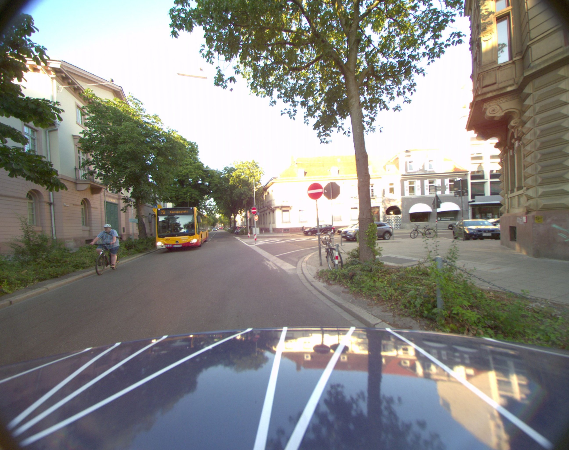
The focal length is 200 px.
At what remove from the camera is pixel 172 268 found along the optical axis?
8.24 meters

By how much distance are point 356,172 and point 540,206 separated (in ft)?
16.9

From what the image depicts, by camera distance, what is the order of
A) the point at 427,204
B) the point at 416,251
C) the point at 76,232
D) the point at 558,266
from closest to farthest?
the point at 558,266 < the point at 416,251 < the point at 76,232 < the point at 427,204

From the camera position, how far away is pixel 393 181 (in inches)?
1214

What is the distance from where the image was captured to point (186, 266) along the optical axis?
8449 millimetres

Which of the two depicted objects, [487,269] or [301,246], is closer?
[487,269]

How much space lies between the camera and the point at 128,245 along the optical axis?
41.6 ft

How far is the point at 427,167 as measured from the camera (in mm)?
30368

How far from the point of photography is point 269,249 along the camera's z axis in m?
13.2

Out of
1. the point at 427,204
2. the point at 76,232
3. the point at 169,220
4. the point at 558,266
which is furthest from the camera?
the point at 427,204

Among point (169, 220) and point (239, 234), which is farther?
point (239, 234)

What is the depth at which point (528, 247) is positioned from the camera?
5.78 metres

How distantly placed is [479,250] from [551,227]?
3.50 m

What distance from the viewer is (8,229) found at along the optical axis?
449 inches

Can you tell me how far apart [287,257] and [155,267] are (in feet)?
19.4

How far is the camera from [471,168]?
30316mm

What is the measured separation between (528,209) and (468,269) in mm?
2552

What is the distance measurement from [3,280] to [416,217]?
43.8 m

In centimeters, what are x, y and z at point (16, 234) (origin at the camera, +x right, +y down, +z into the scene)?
(-1598, 45, 1185)

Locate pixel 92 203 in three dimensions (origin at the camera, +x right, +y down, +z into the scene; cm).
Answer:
(-1742, -215, 1799)

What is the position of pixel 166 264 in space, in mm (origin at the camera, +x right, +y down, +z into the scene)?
(-5521, 1739, 9285)

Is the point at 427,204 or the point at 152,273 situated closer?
the point at 152,273

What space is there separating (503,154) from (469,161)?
3005 centimetres
